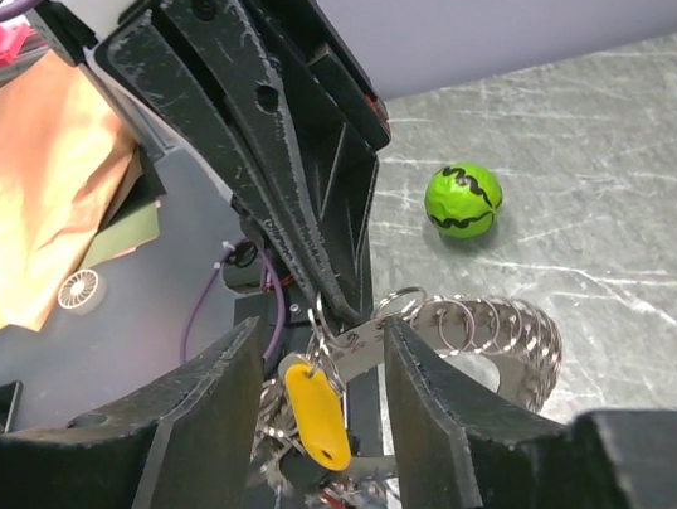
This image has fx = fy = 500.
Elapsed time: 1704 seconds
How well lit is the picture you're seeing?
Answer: Brightly and fairly evenly lit
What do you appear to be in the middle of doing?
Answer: Apparently handling a yellow tag or key on rings
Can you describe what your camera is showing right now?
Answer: Two black gripper fingers are near a yellow tag or key hanging by rings from a curved metal strip full of rings, with a black robotic part above and a green ball with dark squiggles on a grey marbled surface behind.
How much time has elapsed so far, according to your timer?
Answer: 1704 seconds have elapsed.
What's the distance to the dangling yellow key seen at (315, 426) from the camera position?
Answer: About 17.3 cm.
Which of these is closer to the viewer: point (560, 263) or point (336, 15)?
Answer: Point (560, 263).
